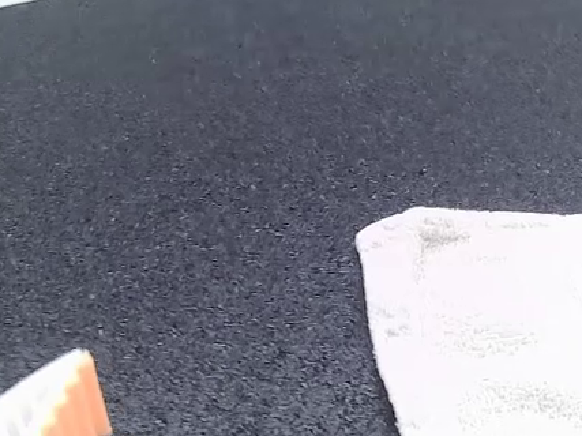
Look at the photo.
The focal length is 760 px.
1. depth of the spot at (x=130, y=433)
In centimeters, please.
Around 22.1 centimeters
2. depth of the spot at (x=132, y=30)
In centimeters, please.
Around 46.2 centimeters
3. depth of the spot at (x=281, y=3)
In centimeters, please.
Around 48.9 centimeters
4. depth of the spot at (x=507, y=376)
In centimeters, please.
Around 23.5 centimeters
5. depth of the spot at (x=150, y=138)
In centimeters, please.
Around 35.5 centimeters
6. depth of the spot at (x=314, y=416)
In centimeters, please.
Around 22.7 centimeters
